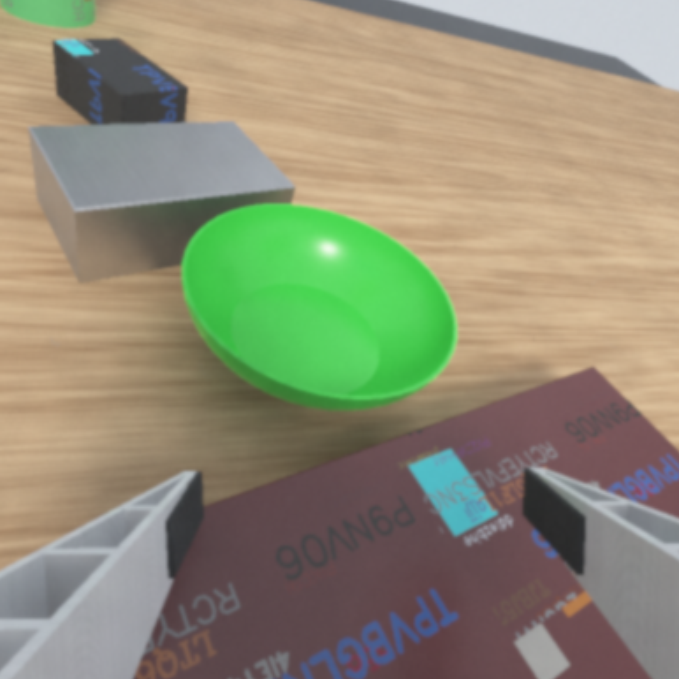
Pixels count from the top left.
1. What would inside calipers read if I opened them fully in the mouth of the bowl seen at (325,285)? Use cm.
10
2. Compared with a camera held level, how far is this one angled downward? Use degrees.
43
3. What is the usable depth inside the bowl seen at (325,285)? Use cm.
3
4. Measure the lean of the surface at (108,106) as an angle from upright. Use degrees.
0
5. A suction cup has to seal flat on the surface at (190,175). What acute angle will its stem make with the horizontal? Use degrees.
90
